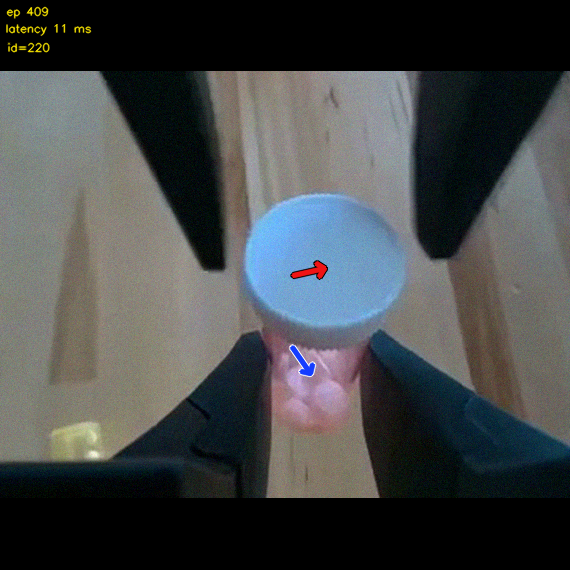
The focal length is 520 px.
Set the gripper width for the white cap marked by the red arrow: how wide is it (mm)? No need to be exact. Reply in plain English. About 24 mm, judging by the image.
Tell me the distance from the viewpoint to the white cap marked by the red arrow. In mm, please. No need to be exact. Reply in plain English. Roughly 80 mm.
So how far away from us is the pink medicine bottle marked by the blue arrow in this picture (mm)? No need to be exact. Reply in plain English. The camera is 99 mm from the pink medicine bottle marked by the blue arrow.
